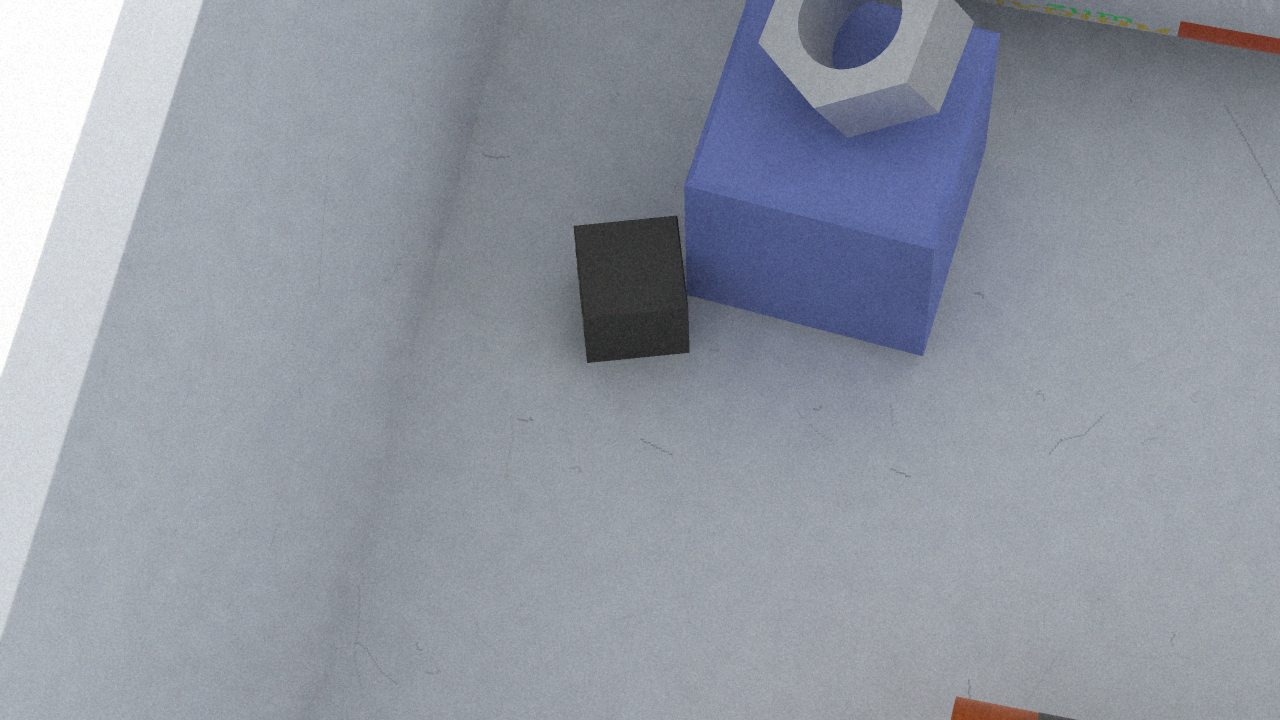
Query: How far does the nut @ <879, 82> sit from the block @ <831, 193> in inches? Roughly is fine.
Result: 1 inch
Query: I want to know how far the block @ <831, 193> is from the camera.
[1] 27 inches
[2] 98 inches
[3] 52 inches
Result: 1
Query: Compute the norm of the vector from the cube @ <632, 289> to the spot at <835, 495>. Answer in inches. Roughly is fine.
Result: 2 inches
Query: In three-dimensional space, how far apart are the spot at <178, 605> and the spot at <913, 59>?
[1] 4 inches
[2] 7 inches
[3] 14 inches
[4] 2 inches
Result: 2
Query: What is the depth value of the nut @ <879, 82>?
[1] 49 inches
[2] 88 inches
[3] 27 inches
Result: 3
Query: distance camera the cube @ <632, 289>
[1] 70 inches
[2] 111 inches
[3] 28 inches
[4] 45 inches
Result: 3
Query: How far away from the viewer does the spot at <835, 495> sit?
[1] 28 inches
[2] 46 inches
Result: 1
